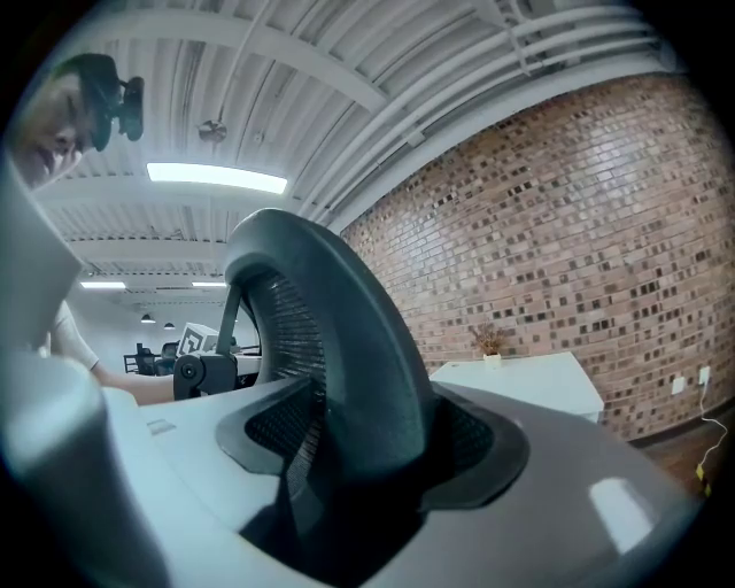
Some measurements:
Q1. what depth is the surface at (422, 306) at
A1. About 4.4 ft.

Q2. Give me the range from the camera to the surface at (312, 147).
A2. The camera is 4.8 ft from the surface at (312, 147).

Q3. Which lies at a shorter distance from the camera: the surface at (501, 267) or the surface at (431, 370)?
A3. The surface at (501, 267), it seems.

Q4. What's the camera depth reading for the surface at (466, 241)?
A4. About 3.5 ft.

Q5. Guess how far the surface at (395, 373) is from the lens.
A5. 0.2 ft or so.

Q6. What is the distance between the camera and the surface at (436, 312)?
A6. I'd say 4.1 ft.

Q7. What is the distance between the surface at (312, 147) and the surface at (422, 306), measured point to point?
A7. Around 6.4 ft, point to point.

